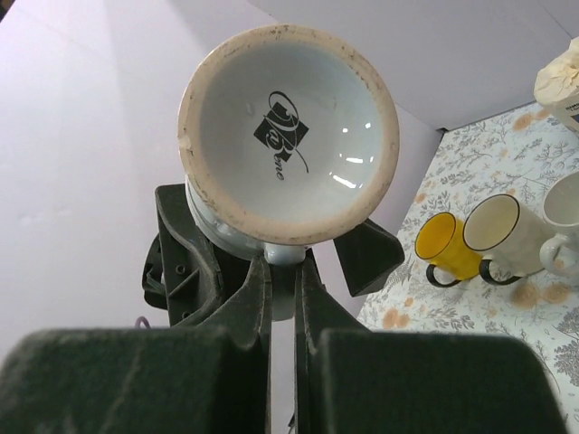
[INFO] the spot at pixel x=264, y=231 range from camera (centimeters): 10.1
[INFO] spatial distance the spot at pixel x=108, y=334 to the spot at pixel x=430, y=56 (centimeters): 82.5
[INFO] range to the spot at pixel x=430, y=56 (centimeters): 71.8
